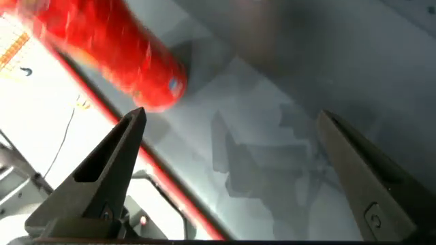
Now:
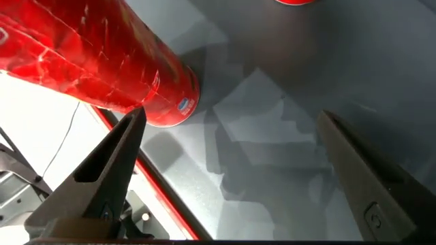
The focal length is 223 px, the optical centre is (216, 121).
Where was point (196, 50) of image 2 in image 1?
[183, 43]
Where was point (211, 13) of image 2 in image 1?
[195, 12]
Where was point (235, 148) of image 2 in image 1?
[221, 126]
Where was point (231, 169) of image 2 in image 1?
[219, 145]
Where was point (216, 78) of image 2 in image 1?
[201, 67]
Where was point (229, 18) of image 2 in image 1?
[210, 15]
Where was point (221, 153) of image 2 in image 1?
[209, 132]
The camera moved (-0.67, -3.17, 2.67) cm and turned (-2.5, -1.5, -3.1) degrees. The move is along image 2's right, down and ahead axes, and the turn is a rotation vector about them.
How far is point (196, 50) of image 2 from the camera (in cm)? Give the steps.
Match in image 1: (183, 43)
Lens distortion: small
Without the rotation = (183, 43) rotated by (2.5, 1.5, 3.1) degrees = (193, 31)
Parallax in y = 31 - 50 = -19 px
Pixels from centre = 31 - 121 = -90 px
Depth = (focal length * move down - pixels from centre * move ahead) / parallax = (223 * (-3.17) - (-90) * 2.67) / (-19) = (-706.91 - (-240.3)) / (-19) = -466.61 / (-19) = 24.6 cm
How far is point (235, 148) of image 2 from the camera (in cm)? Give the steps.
Match in image 1: (221, 126)
Lens distortion: small
Without the rotation = (221, 126) rotated by (2.5, 1.5, 3.1) degrees = (227, 117)
Parallax in y = 117 - 148 = -31 px
Pixels from centre = 117 - 121 = -4 px
Depth = (focal length * move down - pixels from centre * move ahead) / parallax = (223 * (-3.17) - (-4) * 2.67) / (-31) = (-706.91 - (-10.68)) / (-31) = -696.23 / (-31) = 22.5 cm
